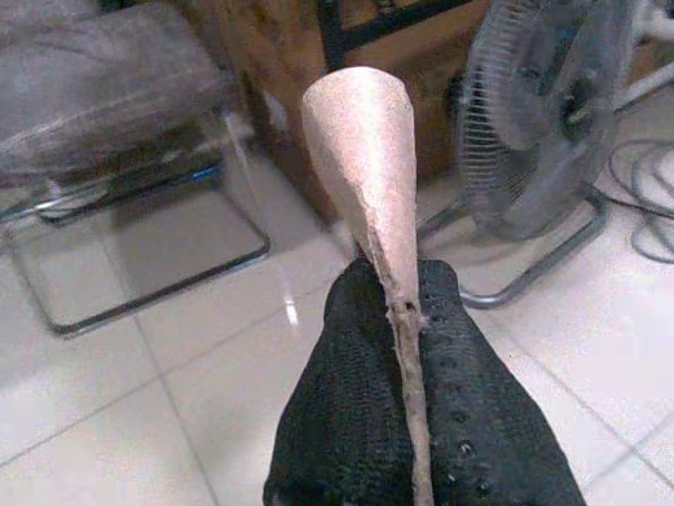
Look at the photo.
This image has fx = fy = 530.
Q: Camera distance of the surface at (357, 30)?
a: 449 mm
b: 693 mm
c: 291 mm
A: b
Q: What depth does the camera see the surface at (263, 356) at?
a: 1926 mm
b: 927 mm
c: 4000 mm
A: b
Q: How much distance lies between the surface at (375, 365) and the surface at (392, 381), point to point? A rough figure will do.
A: 3 mm
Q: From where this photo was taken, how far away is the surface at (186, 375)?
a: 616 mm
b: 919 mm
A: b
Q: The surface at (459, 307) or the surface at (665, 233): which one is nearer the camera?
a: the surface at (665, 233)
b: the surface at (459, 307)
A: b
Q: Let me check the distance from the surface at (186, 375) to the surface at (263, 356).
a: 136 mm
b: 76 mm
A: a
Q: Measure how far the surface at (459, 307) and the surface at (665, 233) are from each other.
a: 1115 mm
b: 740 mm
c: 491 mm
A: a
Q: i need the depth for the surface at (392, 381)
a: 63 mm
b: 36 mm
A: a
